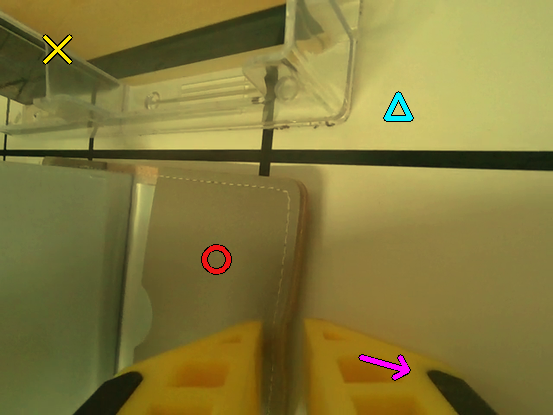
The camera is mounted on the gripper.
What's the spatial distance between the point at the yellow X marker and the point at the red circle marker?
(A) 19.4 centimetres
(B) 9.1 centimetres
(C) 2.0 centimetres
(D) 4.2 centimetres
B
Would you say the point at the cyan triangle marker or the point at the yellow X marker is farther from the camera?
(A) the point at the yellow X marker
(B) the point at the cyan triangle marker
A
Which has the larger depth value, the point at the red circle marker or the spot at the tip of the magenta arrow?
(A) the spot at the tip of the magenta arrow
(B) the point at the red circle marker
B
